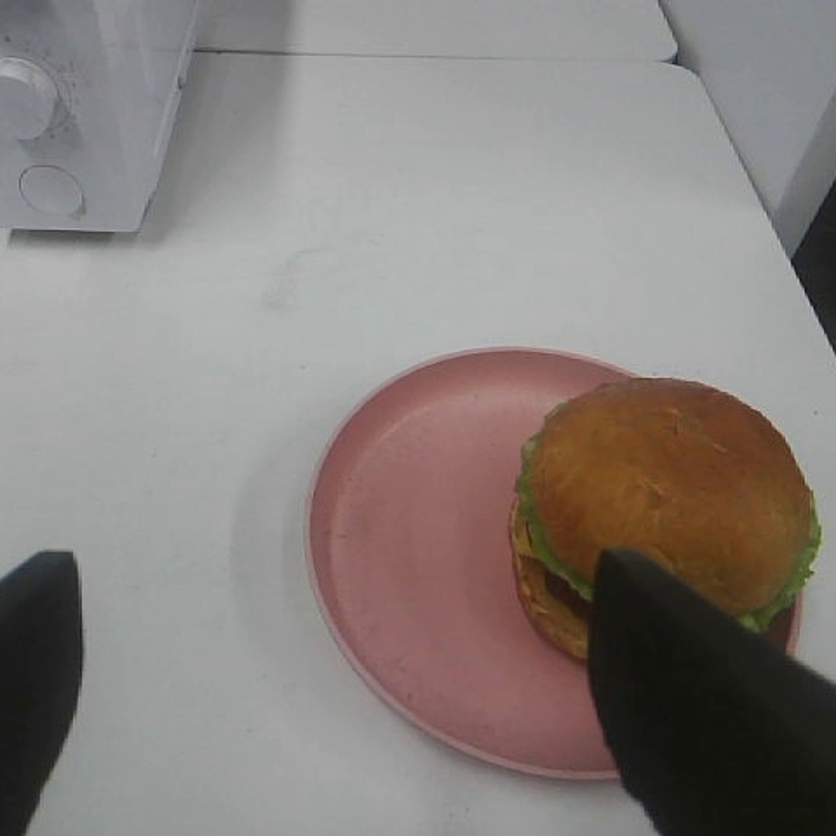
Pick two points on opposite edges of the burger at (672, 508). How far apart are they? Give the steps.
Actual span ≈ 10.7 cm
Edges: (510, 535), (809, 487)
Apparent span = sqrt((809 - 510)^2 + (535 - 487)^2) = 303 px
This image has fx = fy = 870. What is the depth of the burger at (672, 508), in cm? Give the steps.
Depth = focal length * actual span / apparent span = 870 * 10.7 / 303 = 30.7 cm
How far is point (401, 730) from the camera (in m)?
0.34
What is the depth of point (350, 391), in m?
0.46
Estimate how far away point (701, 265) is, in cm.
52.2
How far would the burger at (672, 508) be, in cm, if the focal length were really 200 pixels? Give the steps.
Depth = focal length * actual span / apparent span = 200 * 10.7 / 303 = 7.1 cm
